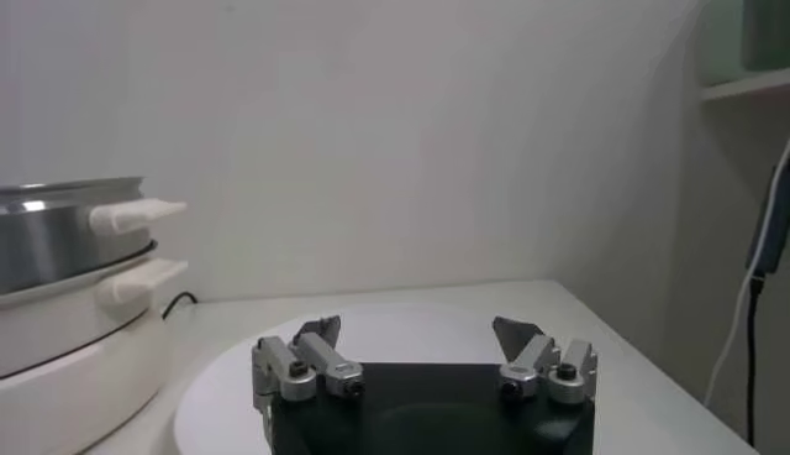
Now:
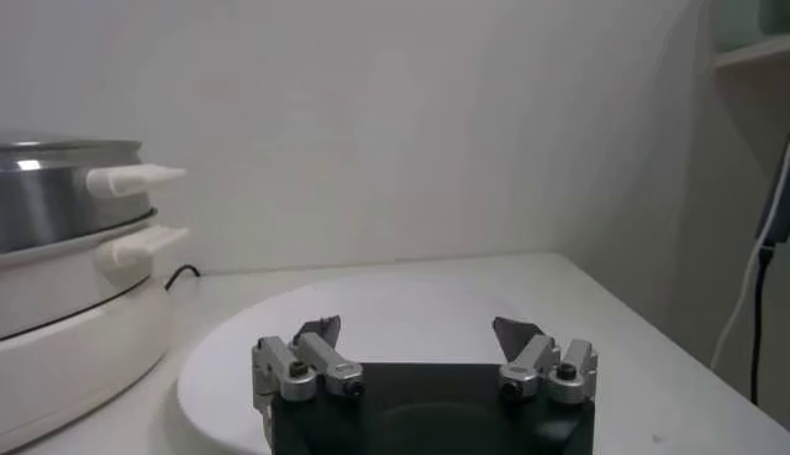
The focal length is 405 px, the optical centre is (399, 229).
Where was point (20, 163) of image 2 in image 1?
[25, 205]
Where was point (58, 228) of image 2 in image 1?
[60, 266]
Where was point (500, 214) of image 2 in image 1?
[496, 241]
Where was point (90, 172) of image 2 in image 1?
[93, 210]
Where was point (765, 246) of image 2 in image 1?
[756, 277]
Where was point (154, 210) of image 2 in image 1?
[154, 243]
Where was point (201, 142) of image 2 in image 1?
[202, 171]
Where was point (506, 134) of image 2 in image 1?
[501, 163]
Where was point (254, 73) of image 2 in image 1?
[255, 104]
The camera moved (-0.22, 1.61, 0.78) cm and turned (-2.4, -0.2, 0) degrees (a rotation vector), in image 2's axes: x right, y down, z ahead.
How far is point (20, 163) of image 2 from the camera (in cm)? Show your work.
Match in image 1: (25, 205)
Lens distortion: small
With the camera's turn undone = (25, 205) rotated by (2.4, 0.2, 0) degrees = (26, 188)
Disparity in y = 188 - 163 = 25 px
Pixels from centre = 188 - 229 = -41 px
Depth = (focal length * move down - pixels from centre * move ahead) / disparity = (405 * 1.61 - (-41) * 0.78) / 25 = (652.05 - (-31.98)) / 25 = 684.03 / 25 = 27.4 cm
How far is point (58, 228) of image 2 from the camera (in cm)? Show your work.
Match in image 1: (60, 266)
Lens distortion: small
With the camera's turn undone = (60, 266) rotated by (2.4, 0.2, 0) degrees = (63, 249)
Disparity in y = 249 - 228 = 21 px
Pixels from centre = 249 - 229 = 20 px
Depth = (focal length * move down - pixels from centre * move ahead) / disparity = (405 * 1.61 - 20 * 0.78) / 21 = (652.05 - 15.6) / 21 = 636.45 / 21 = 30.3 cm
